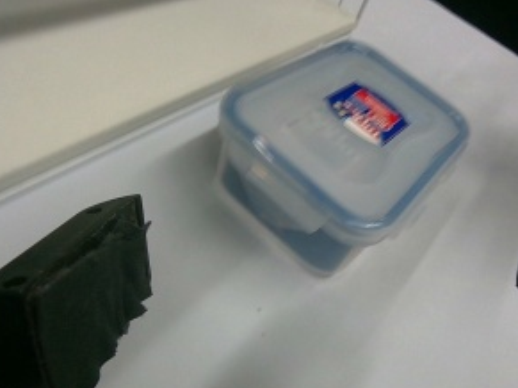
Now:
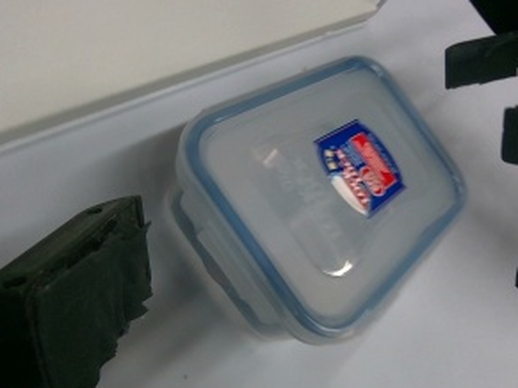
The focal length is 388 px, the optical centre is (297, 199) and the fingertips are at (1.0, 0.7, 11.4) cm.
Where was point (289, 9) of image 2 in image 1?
[282, 31]
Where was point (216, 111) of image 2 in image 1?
[242, 86]
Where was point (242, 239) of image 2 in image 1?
[282, 164]
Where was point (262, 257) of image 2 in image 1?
[301, 177]
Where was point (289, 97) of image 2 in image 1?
[296, 73]
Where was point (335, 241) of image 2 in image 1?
[357, 162]
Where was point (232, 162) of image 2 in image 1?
[262, 117]
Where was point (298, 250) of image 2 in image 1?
[329, 170]
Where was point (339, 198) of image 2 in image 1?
[352, 134]
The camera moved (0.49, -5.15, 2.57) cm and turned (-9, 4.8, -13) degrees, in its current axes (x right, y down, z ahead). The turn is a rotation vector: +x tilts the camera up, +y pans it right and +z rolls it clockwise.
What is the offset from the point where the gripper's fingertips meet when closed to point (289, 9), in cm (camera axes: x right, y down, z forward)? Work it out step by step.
In image 1: (282, 31)
Lens distortion: small
Without the rotation = (282, 31) rotated by (9, -4.8, 13) degrees = (296, -50)
Parallax in y = -50 - 9 = -59 px
Pixels from centre = -50 - 199 = -249 px
Depth = (focal length * move down - pixels from centre * move ahead) / parallax = (388 * (-5.15) - (-249) * 2.57) / (-59) = (-1998.2 - (-639.93)) / (-59) = -1358.27 / (-59) = 23.0 cm
Right of the camera = (x - centre x) * depth / focal length = (289 - 297) * 23.0 / 388 = -0.5 cm
Down from the camera = (y - centre y) * depth / focal length = (9 - 199) * 23.0 / 388 = -11.3 cm
From the fingertips = (right, down, depth) - fingertips = (-0.5, -11.3, 23.0) - (1.0, 0.7, 11.4) = (-1.5, -12.0, 11.6) cm
Would closing now pinch that exact spot? no
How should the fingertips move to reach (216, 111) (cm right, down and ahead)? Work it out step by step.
In image 1: (242, 86)
Lens distortion: small
Without the rotation = (242, 86) rotated by (9, -4.8, 13) degrees = (240, 0)
Parallax in y = 0 - 111 = -111 px
Pixels from centre = 0 - 199 = -199 px
Depth = (focal length * move down - pixels from centre * move ahead) / parallax = (388 * (-5.15) - (-199) * 2.57) / (-111) = (-1998.2 - (-511.43)) / (-111) = -1486.77 / (-111) = 13.4 cm
Right of the camera = (x - centre x) * depth / focal length = (216 - 297) * 13.4 / 388 = -2.8 cm
Down from the camera = (y - centre y) * depth / focal length = (111 - 199) * 13.4 / 388 = -3.0 cm
From the fingertips = (right, down, depth) - fingertips = (-2.8, -3.0, 13.4) - (1.0, 0.7, 11.4) = (-3.8, -3.7, 2.0) cm
Would closing now pinch that exact spot? no
